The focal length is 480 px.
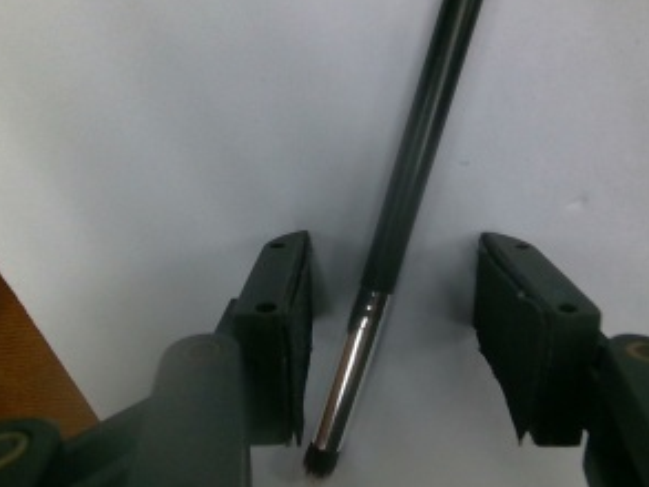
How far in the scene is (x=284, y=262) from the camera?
8.2 centimetres

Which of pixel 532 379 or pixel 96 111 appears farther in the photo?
pixel 96 111

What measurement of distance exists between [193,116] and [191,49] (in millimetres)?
13

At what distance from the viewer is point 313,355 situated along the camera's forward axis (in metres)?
0.11

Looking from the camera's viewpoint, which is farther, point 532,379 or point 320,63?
point 320,63

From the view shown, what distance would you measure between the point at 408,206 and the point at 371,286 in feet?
0.06

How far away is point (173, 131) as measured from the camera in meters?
0.10

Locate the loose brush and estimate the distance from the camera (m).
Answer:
(404,213), 0.100 m

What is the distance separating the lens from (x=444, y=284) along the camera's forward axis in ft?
0.35

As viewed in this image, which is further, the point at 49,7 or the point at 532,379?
the point at 49,7

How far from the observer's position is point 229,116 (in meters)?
0.10

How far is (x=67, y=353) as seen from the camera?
0.386ft

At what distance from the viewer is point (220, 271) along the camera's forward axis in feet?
0.36

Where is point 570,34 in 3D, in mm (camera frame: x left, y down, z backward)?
(-49, -41, -92)

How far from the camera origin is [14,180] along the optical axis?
108mm

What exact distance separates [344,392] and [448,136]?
6.2 centimetres

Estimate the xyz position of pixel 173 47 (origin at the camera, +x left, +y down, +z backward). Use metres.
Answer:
(0.030, -0.039, -0.098)

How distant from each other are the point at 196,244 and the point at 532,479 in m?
0.10
